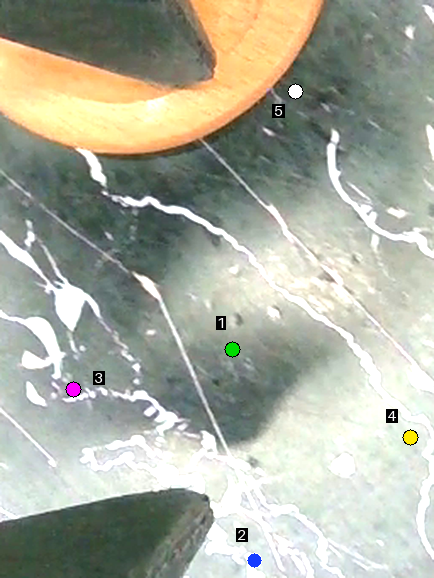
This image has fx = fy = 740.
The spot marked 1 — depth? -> About 16.9 centimeters.
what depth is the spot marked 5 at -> About 15.9 centimeters.
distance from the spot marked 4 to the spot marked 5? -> About 8.1 centimeters.
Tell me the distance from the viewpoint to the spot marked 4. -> About 16.4 centimeters.
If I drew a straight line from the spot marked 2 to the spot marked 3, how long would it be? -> About 6.0 centimeters.
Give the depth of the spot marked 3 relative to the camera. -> About 17.8 centimeters.
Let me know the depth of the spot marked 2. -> About 17.5 centimeters.
